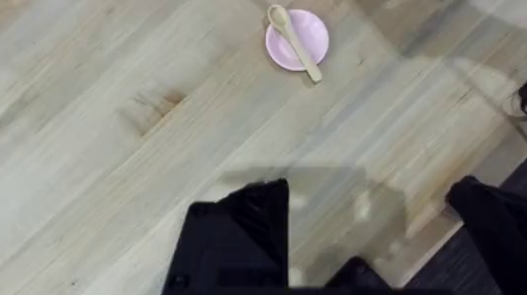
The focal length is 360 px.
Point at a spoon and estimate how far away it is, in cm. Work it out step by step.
Location: (278, 14)
Endpoints: (272, 5), (314, 82)
Size in pixels = sqrt((314 - 272)^2 + (82 - 5)^2) = 88 px
True size ≈ 11.6 cm
Depth = focal length * true size / size in pixels = 360 * 11.6 / 88 = 47.5 cm
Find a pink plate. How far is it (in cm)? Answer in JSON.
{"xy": [308, 27], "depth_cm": 45.5}
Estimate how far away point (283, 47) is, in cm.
45.3
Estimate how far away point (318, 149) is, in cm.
45.2
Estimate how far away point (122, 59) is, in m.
0.45
